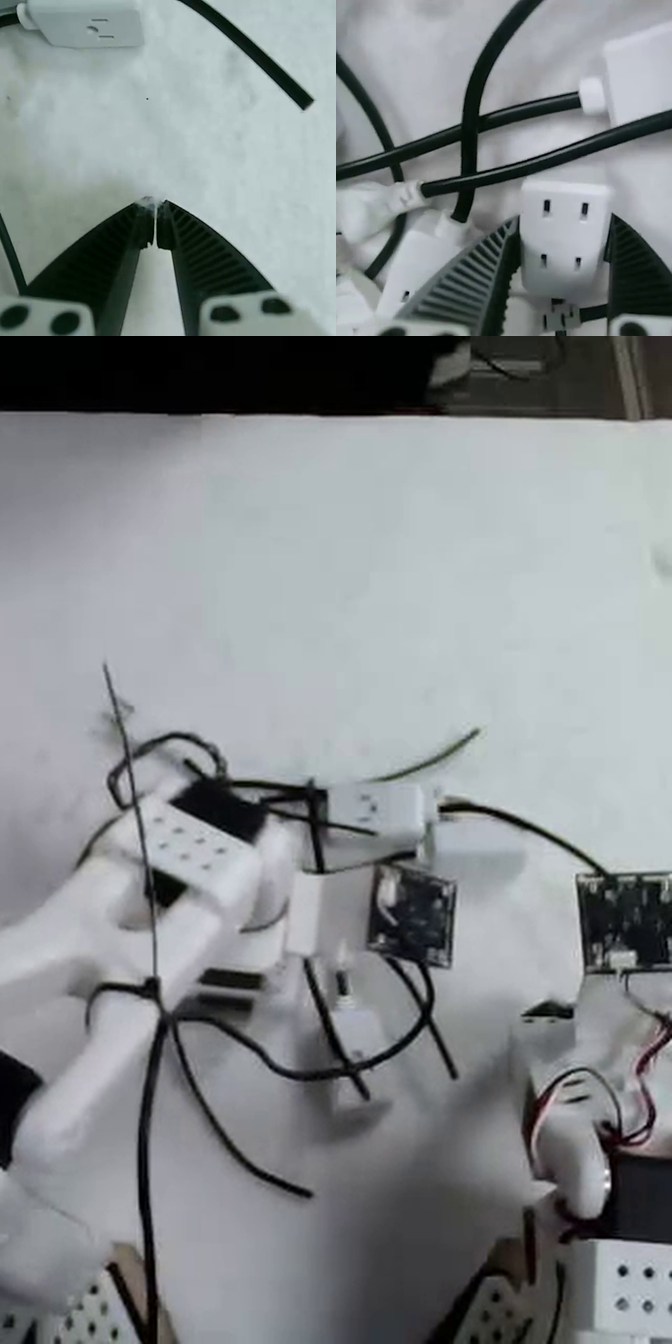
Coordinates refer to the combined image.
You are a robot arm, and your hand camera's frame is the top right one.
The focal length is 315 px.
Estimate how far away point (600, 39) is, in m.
0.100
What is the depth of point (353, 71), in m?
0.108
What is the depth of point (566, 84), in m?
0.106
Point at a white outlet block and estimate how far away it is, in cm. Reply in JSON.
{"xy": [563, 241], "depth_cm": 10.5}
